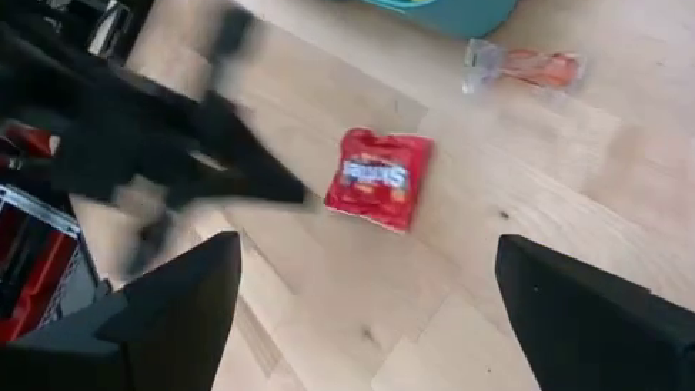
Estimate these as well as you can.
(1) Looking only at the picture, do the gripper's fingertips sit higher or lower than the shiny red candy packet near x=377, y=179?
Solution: The gripper's fingertips are lower in the picture.
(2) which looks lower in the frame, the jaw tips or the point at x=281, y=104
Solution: In the frame, the jaw tips appear lower than the point at x=281, y=104.
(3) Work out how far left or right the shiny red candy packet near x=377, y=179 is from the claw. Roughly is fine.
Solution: It comes to 3 centimeters to the right.
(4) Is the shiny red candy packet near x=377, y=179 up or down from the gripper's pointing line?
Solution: Shift down.
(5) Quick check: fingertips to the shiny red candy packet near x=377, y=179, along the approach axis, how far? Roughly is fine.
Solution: 23 centimeters more.
